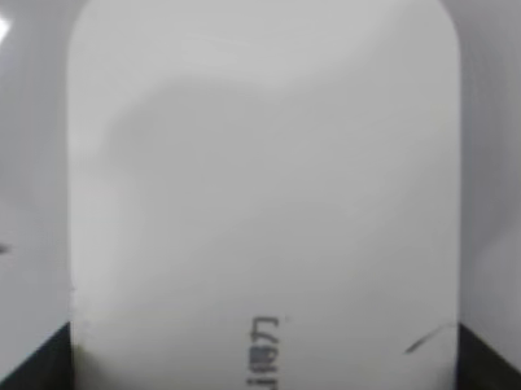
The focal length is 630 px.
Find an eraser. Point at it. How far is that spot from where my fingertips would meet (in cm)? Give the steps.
Where the fingertips would meet: at (261, 358), depth ≈ 12.1 cm
Eraser: at (265, 197), depth ≈ 10.2 cm
Forward = object depth - fingertip depth = 10.2 - 12.1 = -1.9 cm
Right of the fingertips ≈ 0.1 cm
Down from the fingertips ≈ -3.0 cm
Distance = √(forward² + right² + down²) = √((-1.9)² + 0.1² + (-3.0)²) = 3.6 cm
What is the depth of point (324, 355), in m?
0.104
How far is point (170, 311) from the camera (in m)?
0.104
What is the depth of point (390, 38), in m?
0.100
